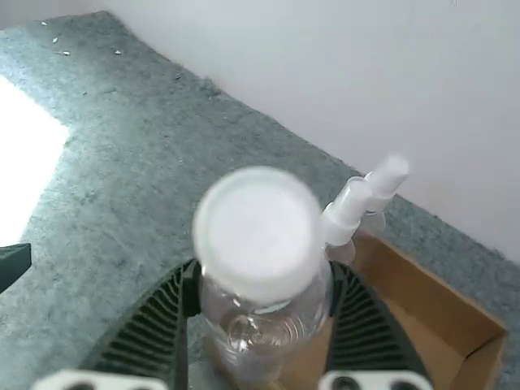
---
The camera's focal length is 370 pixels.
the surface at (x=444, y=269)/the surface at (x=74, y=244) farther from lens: The surface at (x=444, y=269)
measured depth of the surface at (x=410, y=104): 399mm
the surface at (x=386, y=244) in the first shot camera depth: 314mm
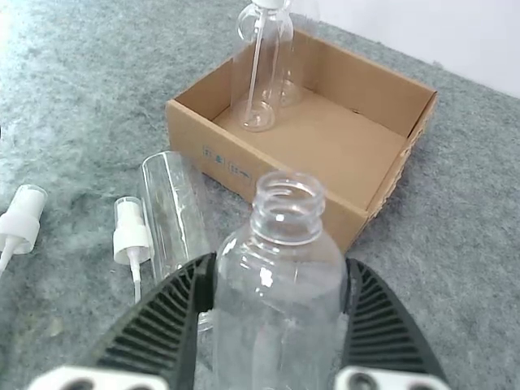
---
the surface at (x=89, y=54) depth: 383mm
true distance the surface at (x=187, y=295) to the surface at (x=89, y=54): 365mm
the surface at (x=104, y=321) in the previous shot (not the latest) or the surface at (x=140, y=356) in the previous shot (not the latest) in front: The surface at (x=140, y=356) in the previous shot (not the latest)
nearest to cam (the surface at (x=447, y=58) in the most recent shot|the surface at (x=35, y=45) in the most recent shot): The surface at (x=35, y=45) in the most recent shot
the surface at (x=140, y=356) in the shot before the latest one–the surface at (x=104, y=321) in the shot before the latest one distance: 208mm
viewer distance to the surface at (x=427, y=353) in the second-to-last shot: 306mm
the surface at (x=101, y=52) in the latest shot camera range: 388mm
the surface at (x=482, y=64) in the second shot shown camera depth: 449mm
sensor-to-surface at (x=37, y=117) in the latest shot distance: 324mm
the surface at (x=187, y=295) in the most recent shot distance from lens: 107mm
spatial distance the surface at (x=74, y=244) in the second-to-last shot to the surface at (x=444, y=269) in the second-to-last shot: 353mm
